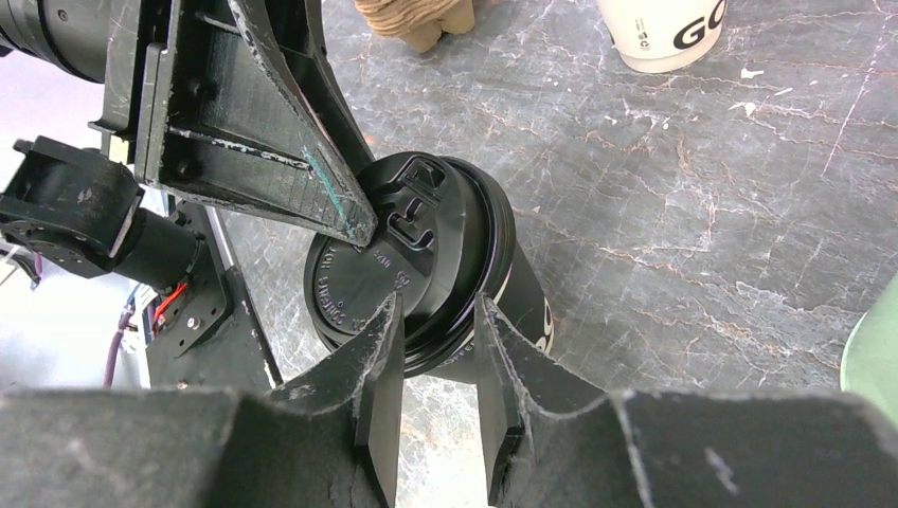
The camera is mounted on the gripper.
If you compare the cup located at (665, 31) and the black lid, the one nearest the gripper jaws is the black lid.
